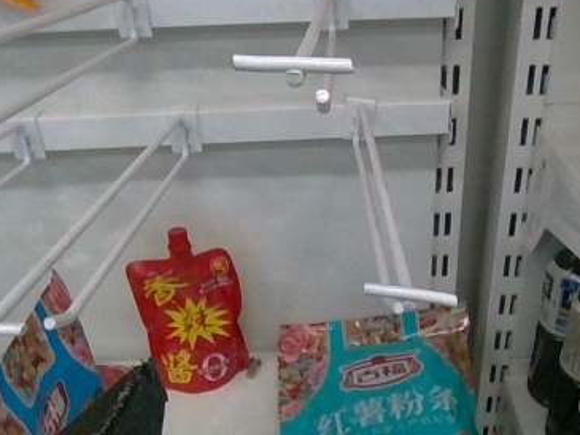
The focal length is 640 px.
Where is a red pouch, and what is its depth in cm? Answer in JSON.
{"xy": [188, 299], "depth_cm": 59.8}
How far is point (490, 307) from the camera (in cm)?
69.6
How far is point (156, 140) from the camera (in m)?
0.52
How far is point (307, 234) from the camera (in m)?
0.63
